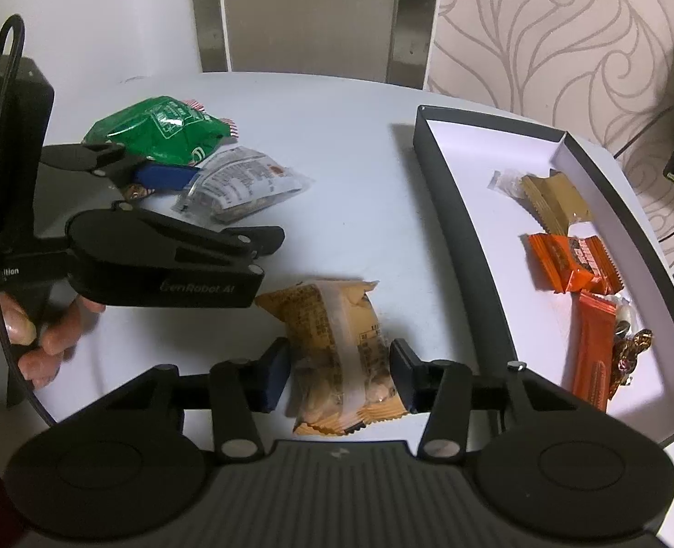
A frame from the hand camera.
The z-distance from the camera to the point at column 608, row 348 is sixteen centimetres.
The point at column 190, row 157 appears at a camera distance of twenty-six centimetres.
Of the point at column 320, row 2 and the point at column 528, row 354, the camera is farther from the point at column 320, row 2.
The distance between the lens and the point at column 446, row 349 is eighteen centimetres.
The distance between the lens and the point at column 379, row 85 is thirty-nine centimetres.
